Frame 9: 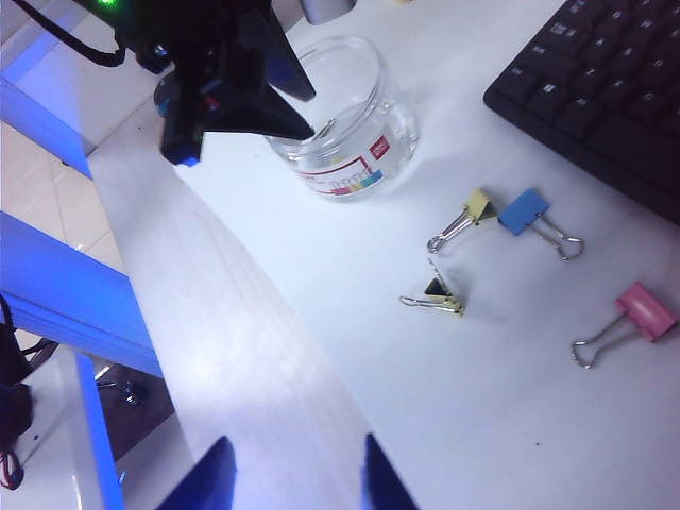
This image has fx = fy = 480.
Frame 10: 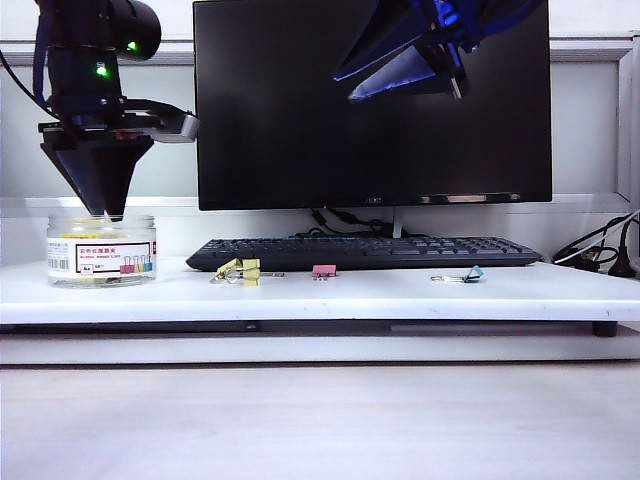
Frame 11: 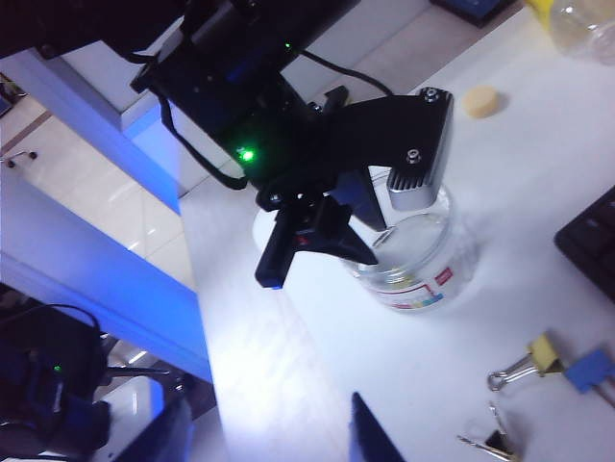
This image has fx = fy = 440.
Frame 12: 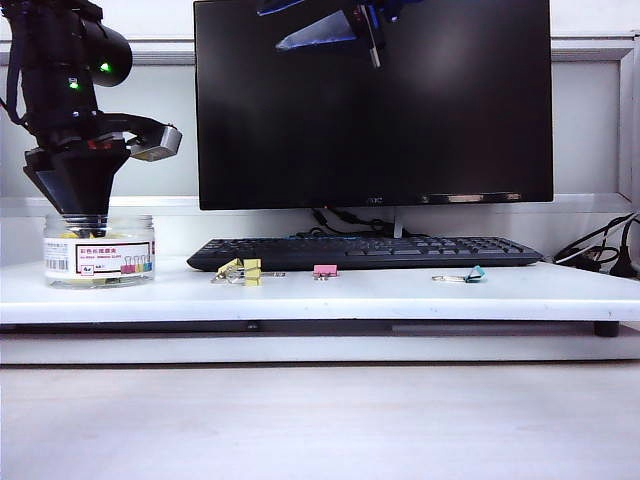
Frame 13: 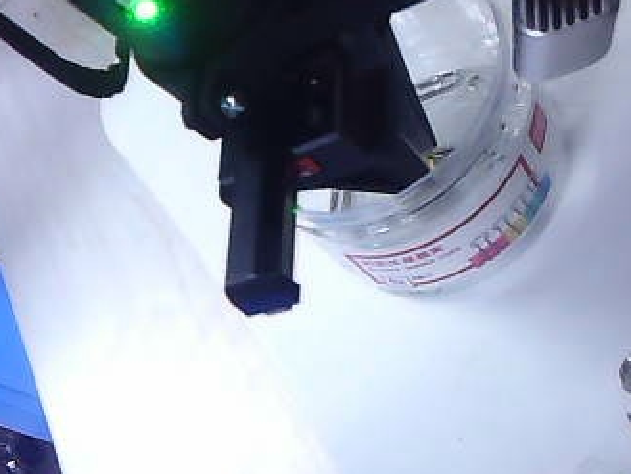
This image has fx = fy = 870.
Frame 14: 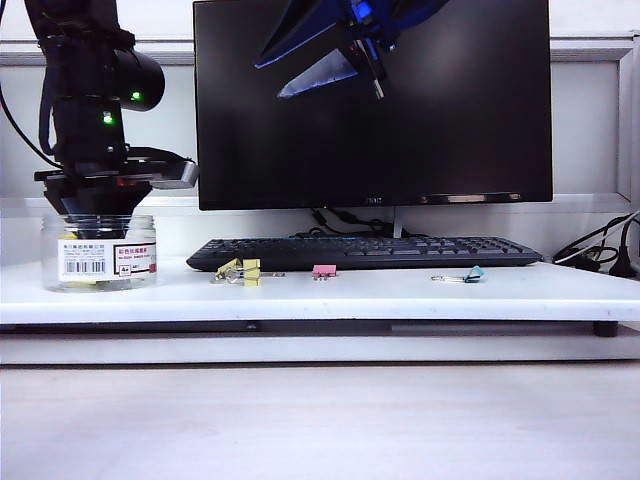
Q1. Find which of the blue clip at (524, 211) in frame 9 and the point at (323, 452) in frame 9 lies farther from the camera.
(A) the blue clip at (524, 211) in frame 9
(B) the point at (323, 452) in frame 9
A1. B

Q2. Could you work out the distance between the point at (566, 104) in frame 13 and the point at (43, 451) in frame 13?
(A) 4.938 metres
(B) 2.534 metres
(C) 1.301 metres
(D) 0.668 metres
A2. C

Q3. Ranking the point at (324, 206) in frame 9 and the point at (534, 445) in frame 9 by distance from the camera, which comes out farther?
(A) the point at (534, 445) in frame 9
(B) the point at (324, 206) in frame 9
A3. B

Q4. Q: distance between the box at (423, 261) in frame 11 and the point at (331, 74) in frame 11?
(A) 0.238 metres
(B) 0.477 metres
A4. B

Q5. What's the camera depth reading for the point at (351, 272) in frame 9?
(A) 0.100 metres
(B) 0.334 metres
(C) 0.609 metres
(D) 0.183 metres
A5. B

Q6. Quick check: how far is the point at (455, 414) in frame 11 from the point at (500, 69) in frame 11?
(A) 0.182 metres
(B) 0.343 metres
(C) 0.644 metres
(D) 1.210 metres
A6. B

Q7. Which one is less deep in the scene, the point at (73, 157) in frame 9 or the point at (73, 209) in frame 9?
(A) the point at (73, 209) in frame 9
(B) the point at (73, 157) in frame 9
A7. B

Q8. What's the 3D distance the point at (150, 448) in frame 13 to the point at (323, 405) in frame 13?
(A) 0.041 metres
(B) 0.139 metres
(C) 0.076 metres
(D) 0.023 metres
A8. B

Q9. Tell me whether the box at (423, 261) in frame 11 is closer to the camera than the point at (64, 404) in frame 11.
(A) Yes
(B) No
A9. A

